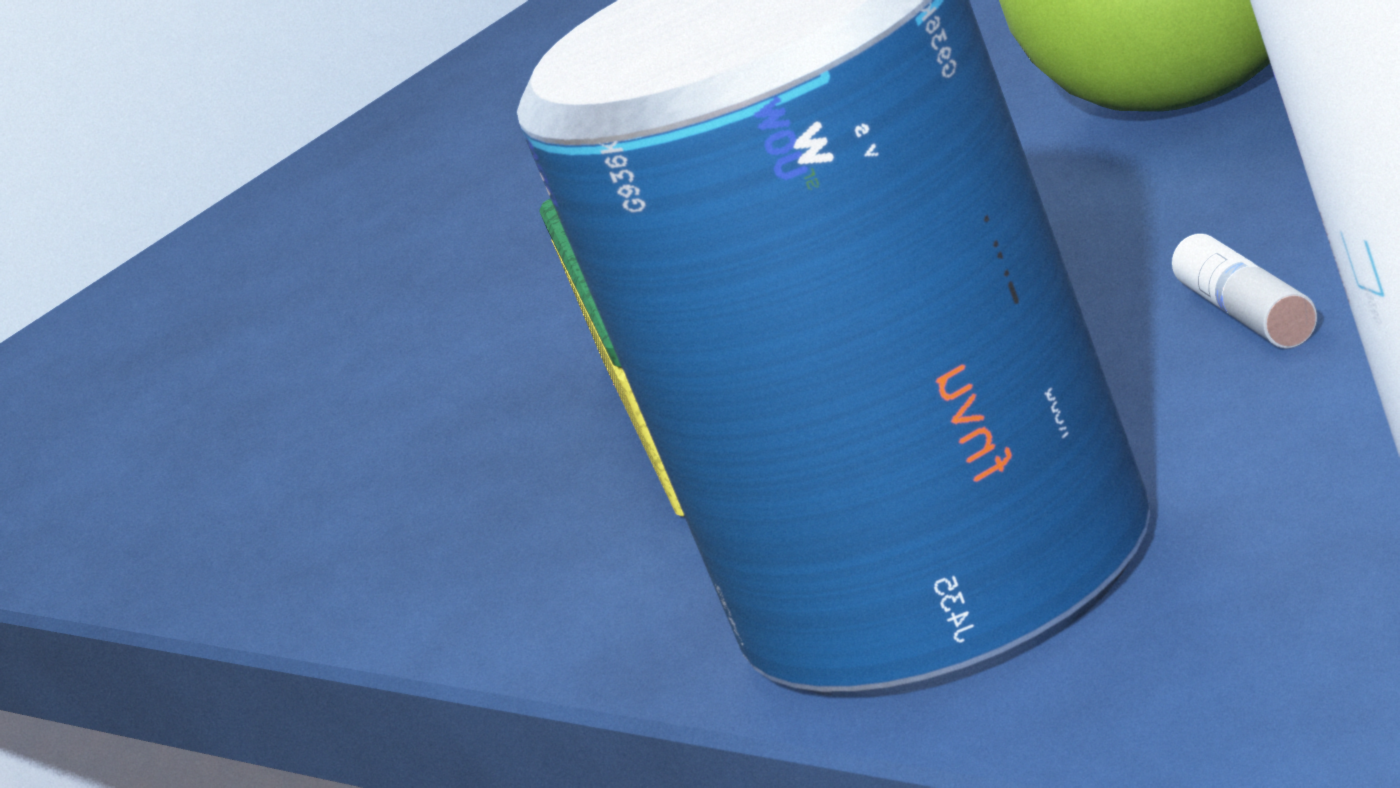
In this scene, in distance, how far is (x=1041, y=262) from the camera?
0.539 metres

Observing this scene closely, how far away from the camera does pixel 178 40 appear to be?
947 mm

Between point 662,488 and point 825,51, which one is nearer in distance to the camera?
point 825,51

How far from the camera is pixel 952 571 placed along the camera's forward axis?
1.756 ft

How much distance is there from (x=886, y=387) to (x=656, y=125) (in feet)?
0.181

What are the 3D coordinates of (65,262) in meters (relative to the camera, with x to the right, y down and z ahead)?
(-0.174, -0.036, 0.926)

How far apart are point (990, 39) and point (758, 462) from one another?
32.3 centimetres

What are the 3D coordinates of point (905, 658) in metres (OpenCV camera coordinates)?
(0.033, 0.043, 0.542)

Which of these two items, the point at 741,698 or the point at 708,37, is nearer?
the point at 708,37

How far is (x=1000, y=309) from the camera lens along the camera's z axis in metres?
0.529

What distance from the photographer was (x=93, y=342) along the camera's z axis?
883 mm

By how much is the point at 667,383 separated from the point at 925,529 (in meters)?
0.047

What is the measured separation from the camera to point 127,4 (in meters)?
0.936

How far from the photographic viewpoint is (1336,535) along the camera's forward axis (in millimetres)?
544

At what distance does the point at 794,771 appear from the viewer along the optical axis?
0.548 metres

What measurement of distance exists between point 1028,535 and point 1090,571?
0.049ft

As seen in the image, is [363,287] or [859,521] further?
[363,287]
